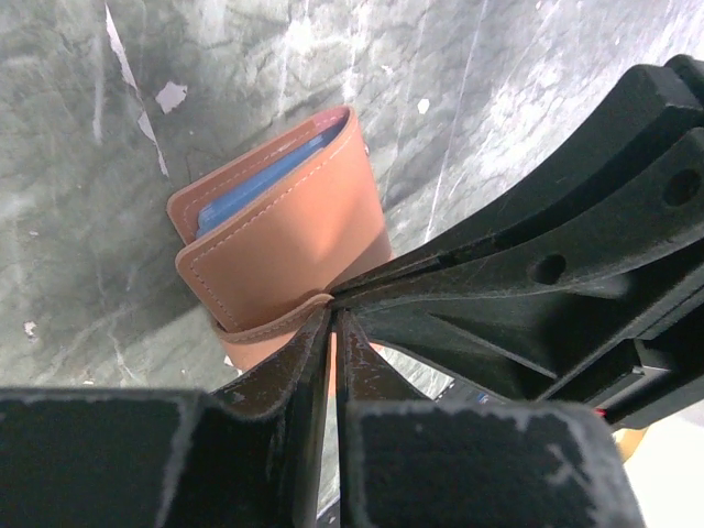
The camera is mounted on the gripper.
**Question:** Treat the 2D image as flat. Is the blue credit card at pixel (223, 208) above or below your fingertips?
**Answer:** above

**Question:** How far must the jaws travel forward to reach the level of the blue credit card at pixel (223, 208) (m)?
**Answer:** 0.015 meters

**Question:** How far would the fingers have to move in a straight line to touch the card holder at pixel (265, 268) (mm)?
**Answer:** 36 millimeters

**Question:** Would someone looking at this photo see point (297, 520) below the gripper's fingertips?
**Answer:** yes

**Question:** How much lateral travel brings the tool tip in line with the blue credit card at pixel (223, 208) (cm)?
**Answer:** 4.0 centimeters left

